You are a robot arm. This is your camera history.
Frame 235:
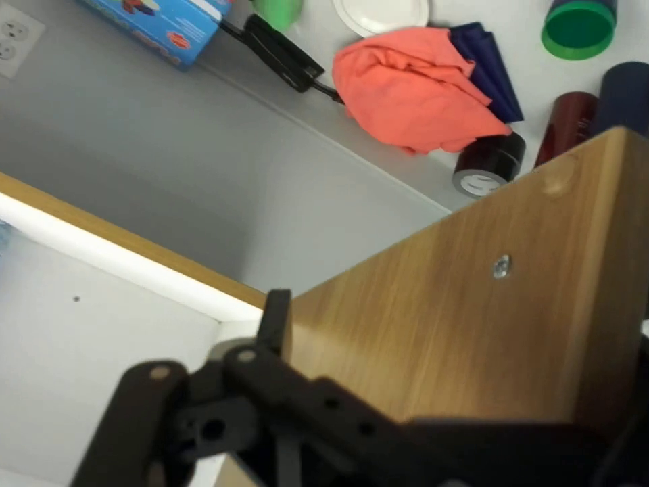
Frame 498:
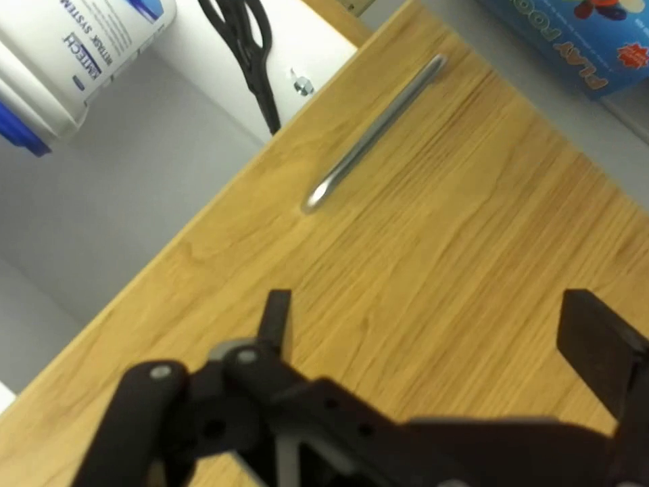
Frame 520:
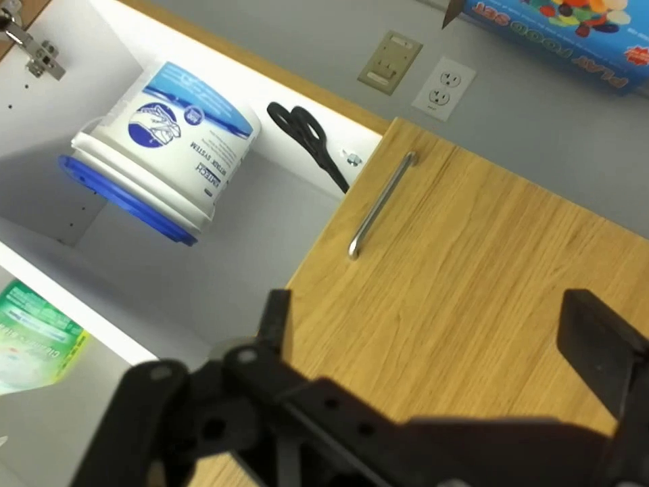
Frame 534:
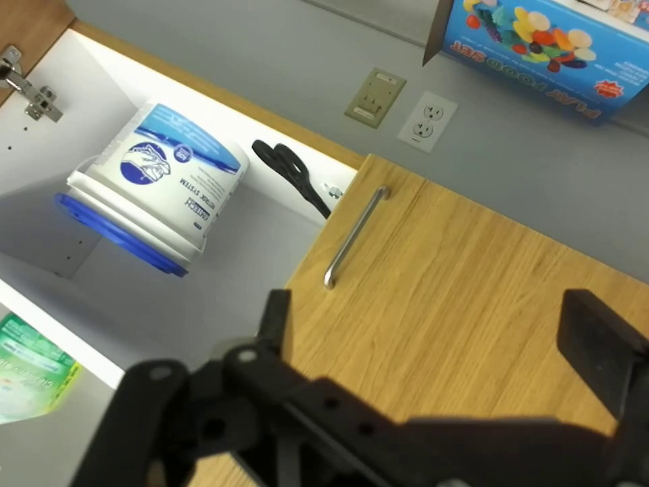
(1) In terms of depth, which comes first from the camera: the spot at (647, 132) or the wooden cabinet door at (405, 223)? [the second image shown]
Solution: the wooden cabinet door at (405, 223)
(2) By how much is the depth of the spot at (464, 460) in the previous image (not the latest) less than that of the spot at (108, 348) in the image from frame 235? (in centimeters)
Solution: 65.6 cm
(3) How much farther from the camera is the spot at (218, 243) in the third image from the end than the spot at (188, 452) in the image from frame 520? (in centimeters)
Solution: 15.2 cm
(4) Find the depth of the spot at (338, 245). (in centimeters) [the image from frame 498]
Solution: 27.4 cm
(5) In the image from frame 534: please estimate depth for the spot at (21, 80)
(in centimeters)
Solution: 60.6 cm
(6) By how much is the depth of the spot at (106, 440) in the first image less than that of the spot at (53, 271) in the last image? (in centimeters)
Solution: 73.6 cm
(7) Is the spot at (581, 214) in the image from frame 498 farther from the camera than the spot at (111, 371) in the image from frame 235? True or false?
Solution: false
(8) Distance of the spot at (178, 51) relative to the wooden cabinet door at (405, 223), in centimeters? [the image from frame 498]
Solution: 39.8 cm
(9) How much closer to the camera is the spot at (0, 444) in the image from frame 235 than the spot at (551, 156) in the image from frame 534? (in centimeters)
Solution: 16.2 cm
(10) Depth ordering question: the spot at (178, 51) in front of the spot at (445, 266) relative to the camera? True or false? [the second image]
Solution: false
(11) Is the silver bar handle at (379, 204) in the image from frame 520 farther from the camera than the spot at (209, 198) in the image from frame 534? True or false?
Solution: false
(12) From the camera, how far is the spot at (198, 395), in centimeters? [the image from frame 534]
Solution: 11.0 cm
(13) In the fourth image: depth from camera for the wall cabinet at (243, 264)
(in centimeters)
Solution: 82.6 cm
